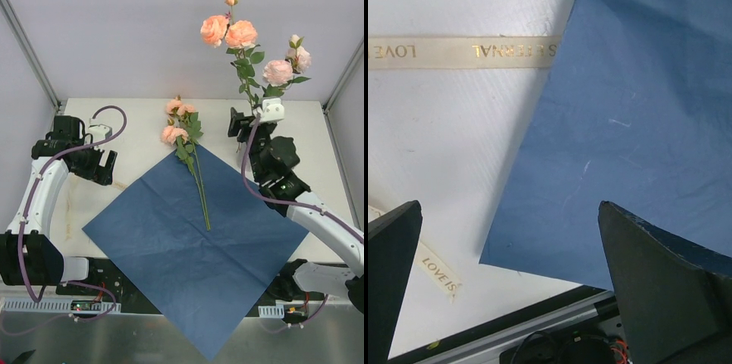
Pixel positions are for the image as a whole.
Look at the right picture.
Prompt: What direction, left or right, puts the gripper in line with the cream ribbon seen at (412, 50)?
Options: right | left
Response: left

Prompt: How far is the cream ribbon seen at (412, 50) beyond where the jaws currently end, along the gripper axis?
Options: 8.0 cm | 16.2 cm
Response: 16.2 cm

